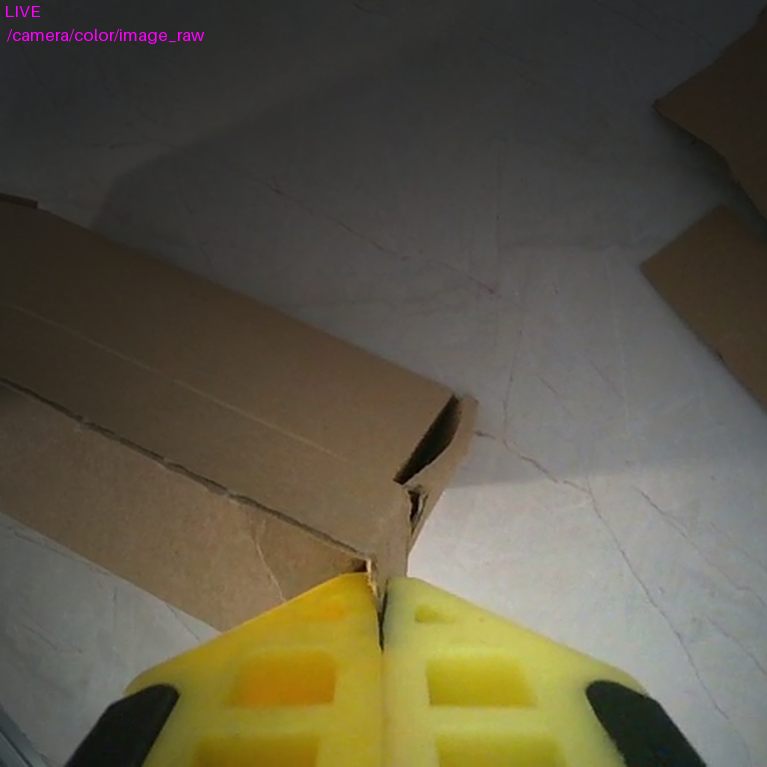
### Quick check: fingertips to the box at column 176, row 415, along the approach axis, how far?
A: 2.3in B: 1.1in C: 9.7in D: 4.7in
B: 1.1in

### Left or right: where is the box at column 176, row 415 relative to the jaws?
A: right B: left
B: left

